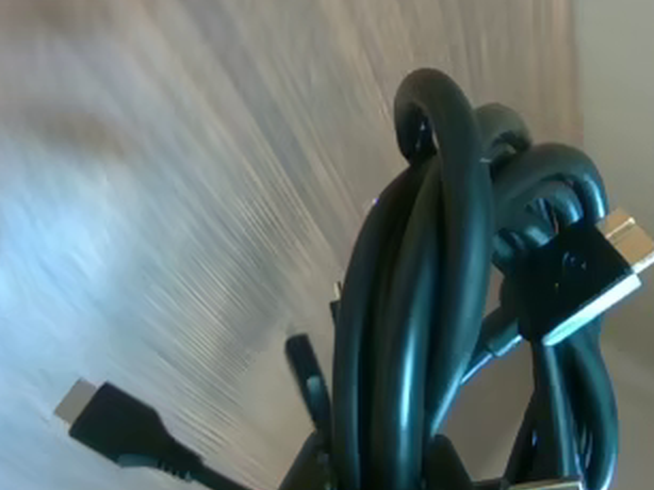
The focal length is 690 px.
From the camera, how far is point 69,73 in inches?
9.05

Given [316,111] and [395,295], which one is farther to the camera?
[316,111]

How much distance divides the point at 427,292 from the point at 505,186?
0.046 meters

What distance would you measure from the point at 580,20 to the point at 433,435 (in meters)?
0.432

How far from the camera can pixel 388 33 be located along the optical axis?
33.0 cm

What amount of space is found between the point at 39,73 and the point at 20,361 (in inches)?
4.48

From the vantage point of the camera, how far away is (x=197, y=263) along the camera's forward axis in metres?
0.315

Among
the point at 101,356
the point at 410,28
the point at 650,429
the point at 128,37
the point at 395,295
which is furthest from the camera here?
the point at 650,429

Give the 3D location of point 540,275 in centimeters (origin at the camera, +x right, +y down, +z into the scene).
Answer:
(4.3, 0.6, 13.7)

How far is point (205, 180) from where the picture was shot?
0.967ft

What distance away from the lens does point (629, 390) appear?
33.17 inches

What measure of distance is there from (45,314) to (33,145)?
0.070 meters

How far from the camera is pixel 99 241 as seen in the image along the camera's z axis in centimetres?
27.2

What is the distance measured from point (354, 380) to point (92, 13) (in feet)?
0.595

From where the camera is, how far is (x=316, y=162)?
340 mm

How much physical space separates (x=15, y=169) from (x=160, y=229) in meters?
0.068

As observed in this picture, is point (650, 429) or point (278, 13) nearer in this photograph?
point (278, 13)

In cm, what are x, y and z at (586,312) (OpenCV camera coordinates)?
(5.1, 1.3, 13.2)

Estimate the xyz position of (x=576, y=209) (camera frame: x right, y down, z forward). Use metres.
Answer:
(0.051, -0.007, 0.137)

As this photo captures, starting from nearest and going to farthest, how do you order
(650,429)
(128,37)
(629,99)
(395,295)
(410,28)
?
(395,295) < (128,37) < (410,28) < (629,99) < (650,429)

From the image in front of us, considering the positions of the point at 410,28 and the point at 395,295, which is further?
the point at 410,28

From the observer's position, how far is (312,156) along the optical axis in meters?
0.336

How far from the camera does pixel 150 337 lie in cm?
31.8
